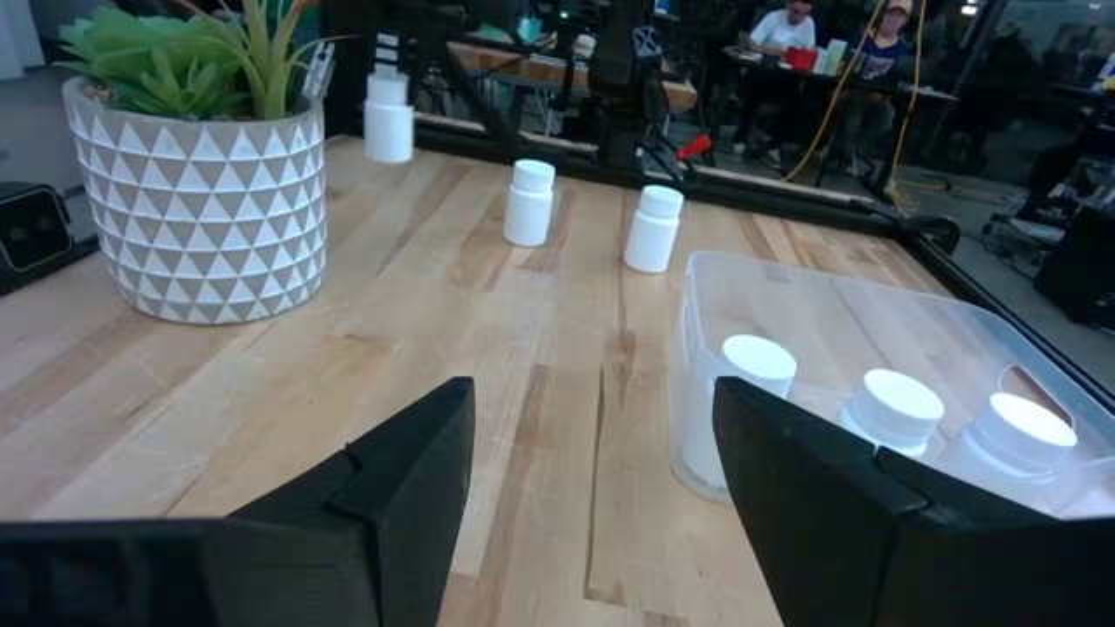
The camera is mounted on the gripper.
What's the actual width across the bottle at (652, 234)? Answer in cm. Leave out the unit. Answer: 3.8
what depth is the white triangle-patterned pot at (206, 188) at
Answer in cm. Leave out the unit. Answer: 30.3
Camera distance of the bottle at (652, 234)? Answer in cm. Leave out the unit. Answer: 49.9
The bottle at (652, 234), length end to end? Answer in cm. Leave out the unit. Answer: 7.6
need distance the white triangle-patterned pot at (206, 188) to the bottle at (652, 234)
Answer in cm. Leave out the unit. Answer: 33.7
